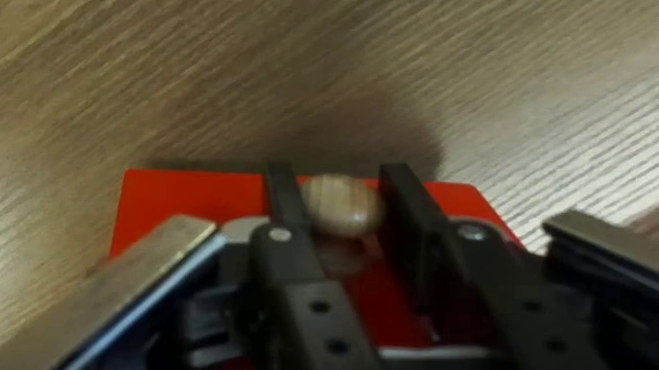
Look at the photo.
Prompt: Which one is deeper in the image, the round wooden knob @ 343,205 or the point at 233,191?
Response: The point at 233,191

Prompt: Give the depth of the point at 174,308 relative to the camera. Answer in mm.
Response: About 114 mm

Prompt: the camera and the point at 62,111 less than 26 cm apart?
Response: Yes

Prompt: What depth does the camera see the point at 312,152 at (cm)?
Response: About 21.5 cm

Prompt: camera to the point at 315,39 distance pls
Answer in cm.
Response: About 19.7 cm

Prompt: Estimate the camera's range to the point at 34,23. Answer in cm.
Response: About 18.2 cm

